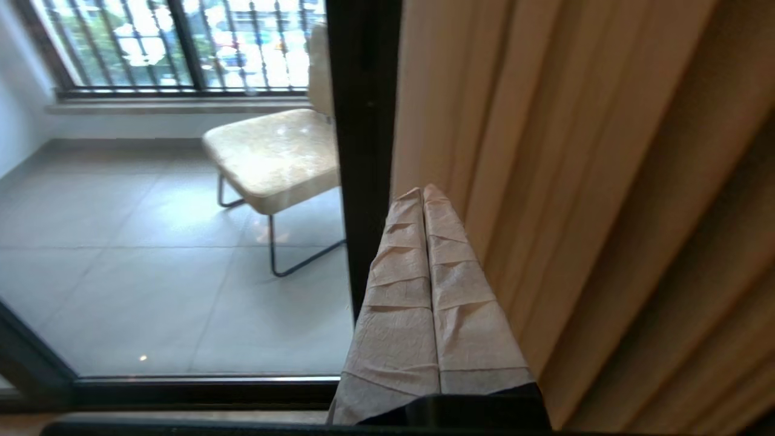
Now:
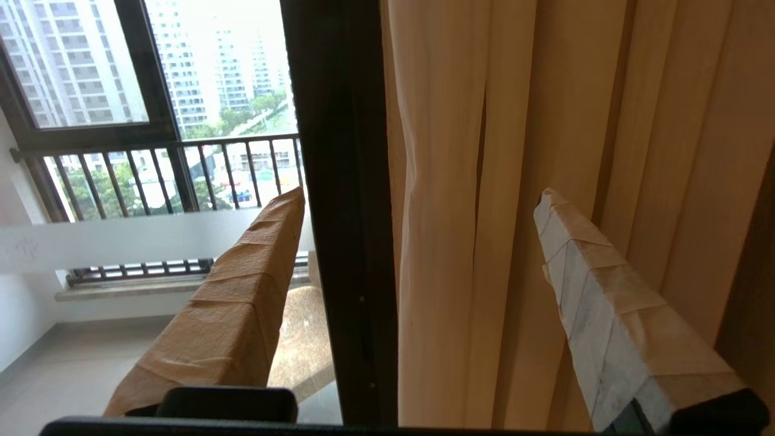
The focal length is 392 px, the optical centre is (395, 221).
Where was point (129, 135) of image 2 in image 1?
out of view
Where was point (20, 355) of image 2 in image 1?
[21, 163]
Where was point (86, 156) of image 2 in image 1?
out of view
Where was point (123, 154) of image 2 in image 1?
out of view
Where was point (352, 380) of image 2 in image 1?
[349, 106]
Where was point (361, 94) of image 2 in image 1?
out of view
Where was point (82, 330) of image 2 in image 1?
[79, 147]
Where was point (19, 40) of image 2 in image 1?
out of view
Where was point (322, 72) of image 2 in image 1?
out of view
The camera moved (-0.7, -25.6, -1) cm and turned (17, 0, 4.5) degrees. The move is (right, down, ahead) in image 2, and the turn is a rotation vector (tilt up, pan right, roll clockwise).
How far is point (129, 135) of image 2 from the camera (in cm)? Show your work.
In image 1: out of view, so can't triangulate
Depth ≈ 203.5 cm
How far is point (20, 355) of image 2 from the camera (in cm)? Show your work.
In image 1: (21, 163)
Lens distortion: too large to triangulate
Depth ≈ 203.9 cm
